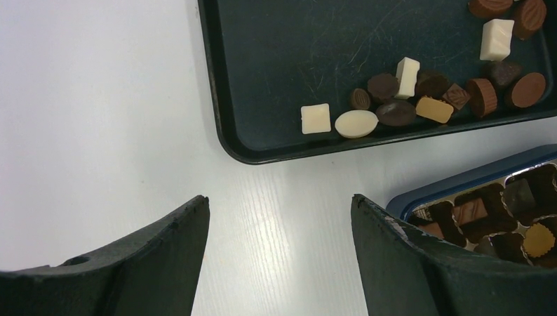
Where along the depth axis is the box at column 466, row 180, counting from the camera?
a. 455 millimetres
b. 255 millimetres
b
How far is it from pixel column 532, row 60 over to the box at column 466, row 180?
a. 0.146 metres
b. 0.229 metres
a
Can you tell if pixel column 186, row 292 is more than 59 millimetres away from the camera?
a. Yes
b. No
a
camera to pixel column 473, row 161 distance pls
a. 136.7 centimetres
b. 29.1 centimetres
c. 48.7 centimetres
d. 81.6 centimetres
b
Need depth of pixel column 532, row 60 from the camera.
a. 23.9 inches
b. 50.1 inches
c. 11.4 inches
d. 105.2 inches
c
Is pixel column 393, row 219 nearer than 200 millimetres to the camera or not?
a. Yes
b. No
a
